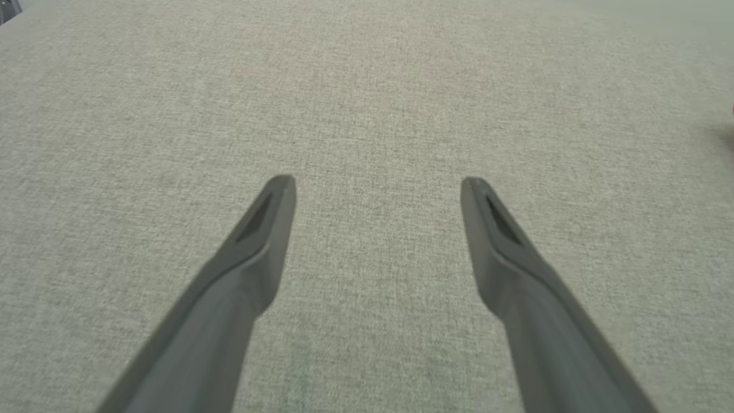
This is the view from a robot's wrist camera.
Kindly provide the distance between the spot at pixel [483, 168] and the spot at pixel [222, 77]. [centimetres] Round it. Leave out the unit.
Answer:
16
Depth difference? the spot at pixel [483, 168] vs. the spot at pixel [285, 297]. [centimetres] Round it. Leave out the unit.
Answer:
5
From this vantage point, how far off is the spot at pixel [678, 308] (centimetres)? Round it. Leave out the unit.
Answer:
18
Quick one: depth of the spot at pixel [259, 156] (centimetres)? Round it. Leave out the unit.
Answer:
20
Tell me the distance from the viewpoint to the spot at pixel [222, 77]. [centimetres] Round it. Leave out the unit.
Answer:
24
